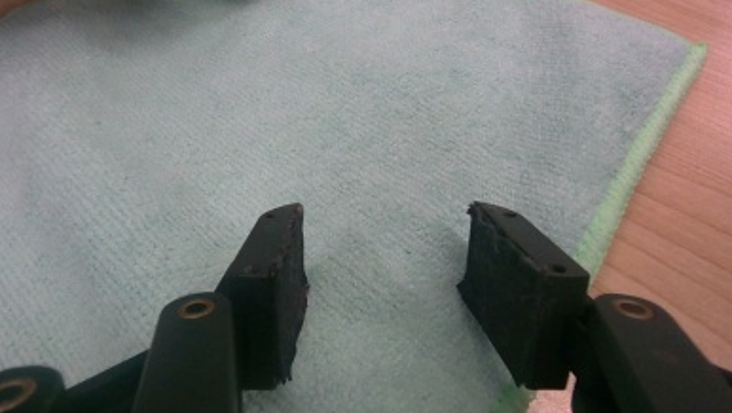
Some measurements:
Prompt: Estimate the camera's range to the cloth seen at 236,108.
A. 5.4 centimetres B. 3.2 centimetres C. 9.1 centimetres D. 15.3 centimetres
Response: D

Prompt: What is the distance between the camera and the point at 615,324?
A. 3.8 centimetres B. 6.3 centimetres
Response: B

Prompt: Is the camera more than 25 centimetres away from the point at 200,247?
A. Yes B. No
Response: B

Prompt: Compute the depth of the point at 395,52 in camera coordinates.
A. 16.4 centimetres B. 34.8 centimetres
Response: A

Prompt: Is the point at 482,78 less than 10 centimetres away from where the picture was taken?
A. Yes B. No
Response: B

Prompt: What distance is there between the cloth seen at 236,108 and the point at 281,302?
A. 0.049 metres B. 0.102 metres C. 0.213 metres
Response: B

